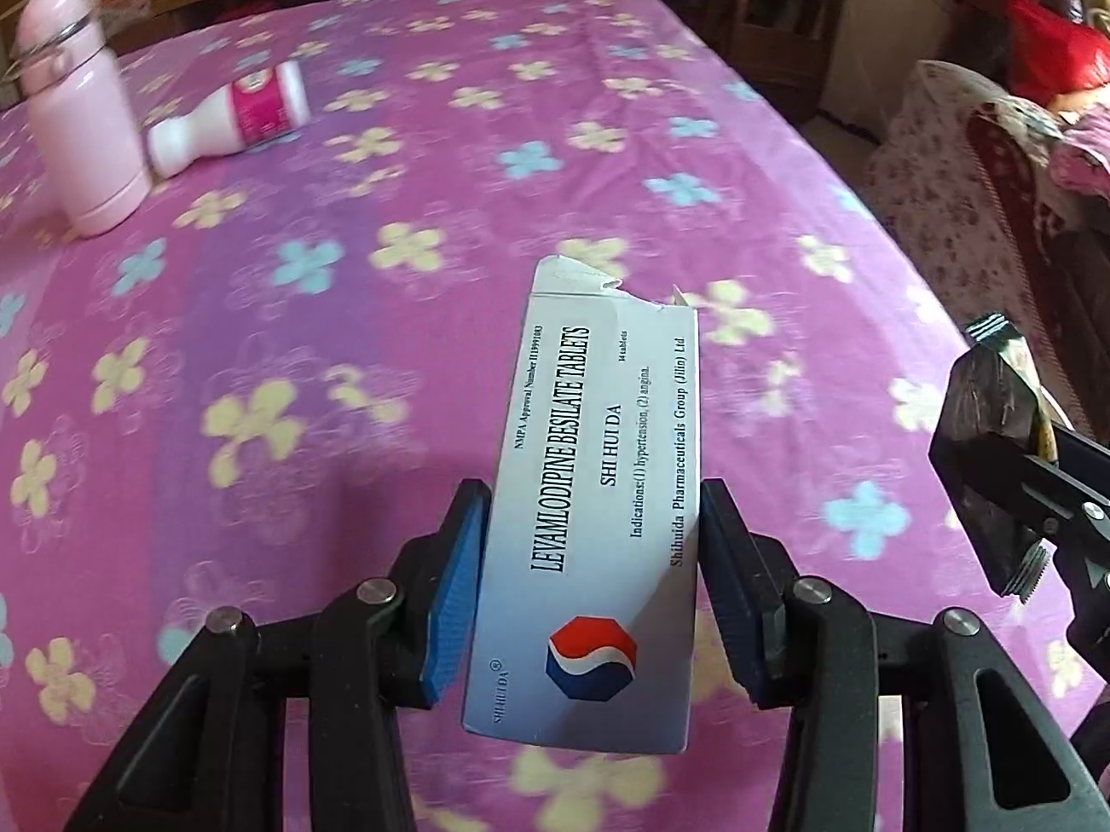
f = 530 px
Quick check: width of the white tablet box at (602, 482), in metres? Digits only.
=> 0.045
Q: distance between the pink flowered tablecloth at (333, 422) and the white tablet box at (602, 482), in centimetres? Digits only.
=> 12.1
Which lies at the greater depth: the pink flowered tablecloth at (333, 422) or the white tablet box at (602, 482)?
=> pink flowered tablecloth
